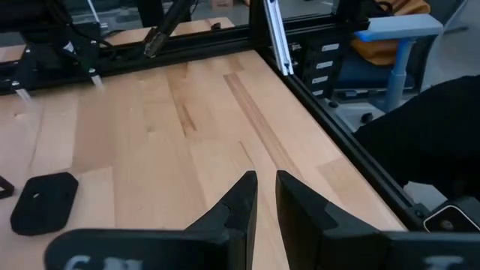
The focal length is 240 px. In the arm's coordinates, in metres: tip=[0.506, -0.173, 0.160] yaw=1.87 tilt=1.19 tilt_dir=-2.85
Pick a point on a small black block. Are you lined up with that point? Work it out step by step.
Small black block: at (40, 214)
Where the gripper would land, going straight down: below the image
Error right in the image ~ -0.205 m
Error up in the image ~ 0.055 m
Image right, in the arm's axes = (cos(yaw), sin(yaw)) = (cos(1.87), sin(1.87)) = (-0.295, 0.956)
Image up, in the arm's axes = (-sin(yaw), cos(yaw)) = (-0.956, -0.295)
Move = error right * image right + error up * image up = -0.205 * (-0.295, 0.956) + 0.055 * (-0.956, -0.295) = (0.008, -0.212) m
Target = tip + move = (0.506, -0.173) + (0.008, -0.212) = (0.514, -0.385) m
Distance to move = sqrt(0.008**2 + (-0.212)**2) = 0.212 m
Lined up (within 0.02 m)? 0.212 >= 0.02, so no
